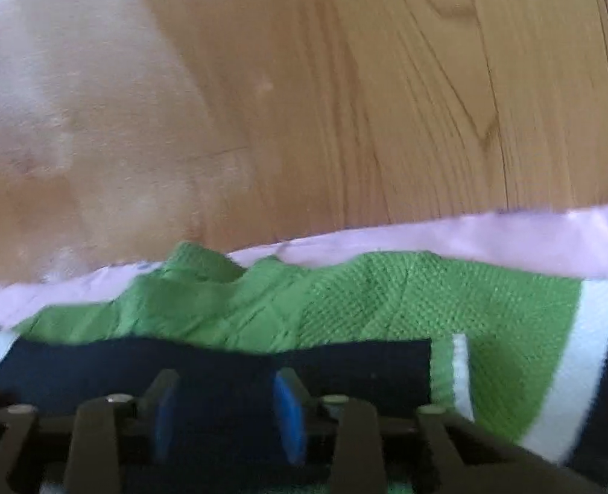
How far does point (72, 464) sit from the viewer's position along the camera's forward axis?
2.44 inches

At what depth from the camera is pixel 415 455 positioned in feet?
0.27

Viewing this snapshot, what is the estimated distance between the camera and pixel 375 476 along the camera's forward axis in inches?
2.66

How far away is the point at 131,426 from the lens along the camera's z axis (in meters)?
0.08

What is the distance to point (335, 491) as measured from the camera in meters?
0.06

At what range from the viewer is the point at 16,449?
0.206ft

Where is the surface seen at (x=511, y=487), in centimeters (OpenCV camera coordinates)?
(3.6, 3.8, 6.1)

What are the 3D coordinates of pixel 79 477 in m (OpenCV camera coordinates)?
(-0.035, 0.036, 0.059)

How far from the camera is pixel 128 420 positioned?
0.09 meters

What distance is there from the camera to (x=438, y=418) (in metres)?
0.09

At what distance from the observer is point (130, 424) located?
0.08 meters
